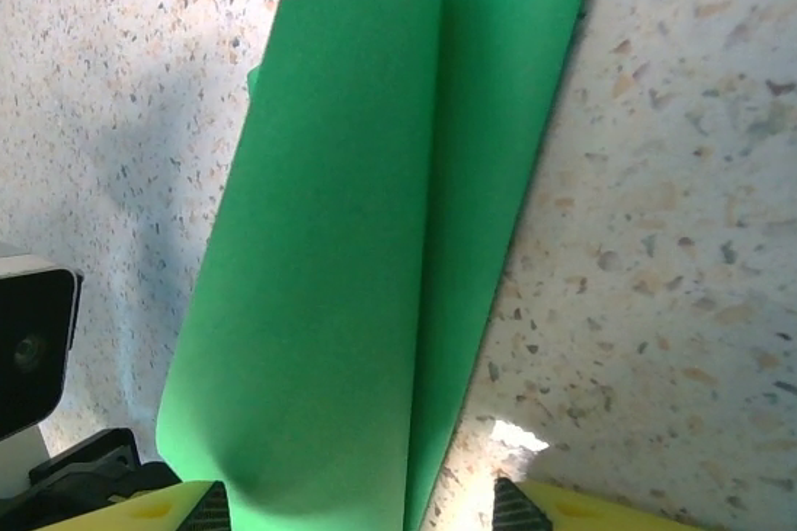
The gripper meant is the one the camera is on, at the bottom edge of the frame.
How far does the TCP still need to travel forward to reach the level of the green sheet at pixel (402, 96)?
Still 1.1 centimetres.
